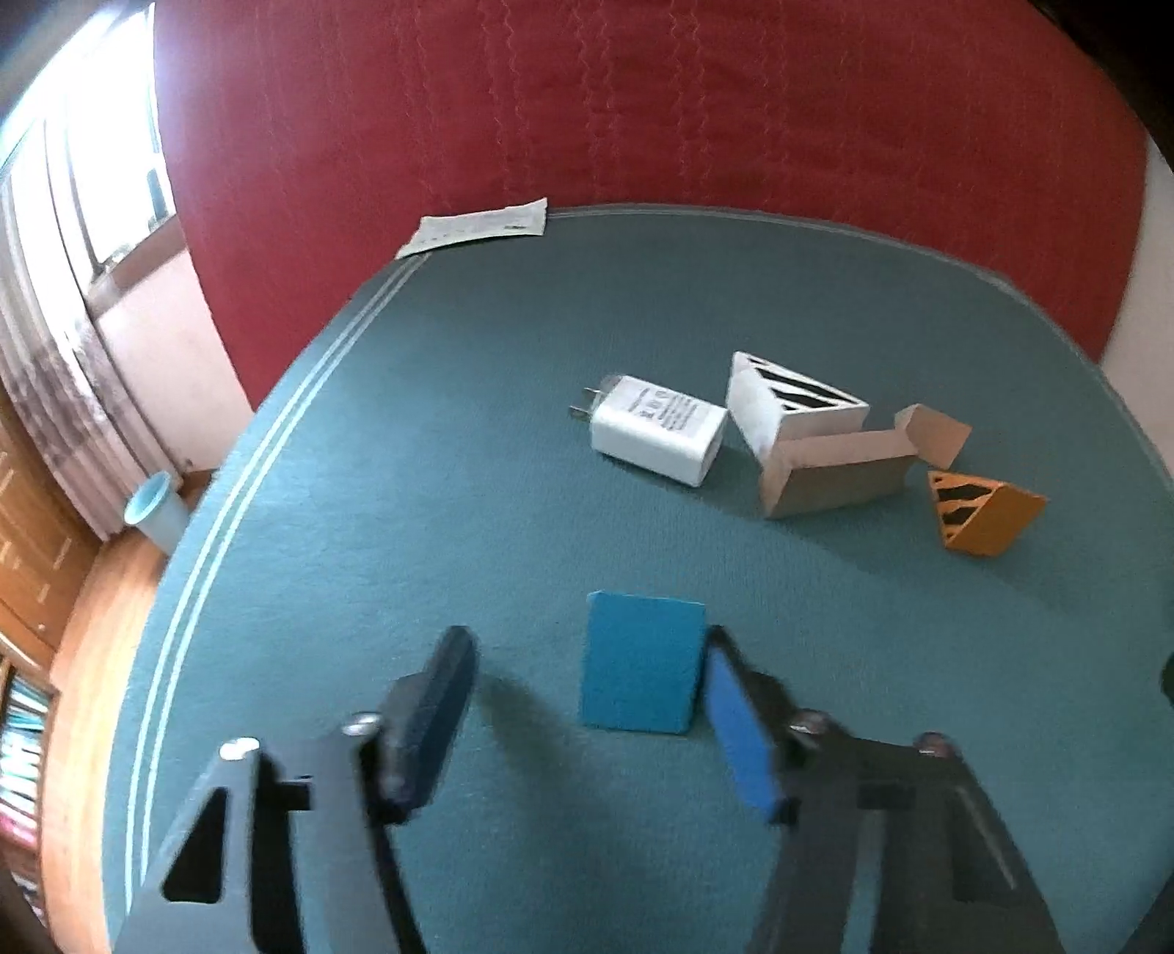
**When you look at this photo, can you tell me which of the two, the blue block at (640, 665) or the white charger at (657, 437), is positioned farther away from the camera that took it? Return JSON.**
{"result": "white charger"}

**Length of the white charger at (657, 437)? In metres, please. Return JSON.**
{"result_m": 0.05}

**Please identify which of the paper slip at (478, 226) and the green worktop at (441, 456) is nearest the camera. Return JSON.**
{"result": "green worktop"}

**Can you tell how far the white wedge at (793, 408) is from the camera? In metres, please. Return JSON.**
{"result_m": 0.14}

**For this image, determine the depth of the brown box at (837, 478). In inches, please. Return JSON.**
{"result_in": 5}

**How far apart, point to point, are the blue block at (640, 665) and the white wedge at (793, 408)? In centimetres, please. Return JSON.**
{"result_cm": 10}

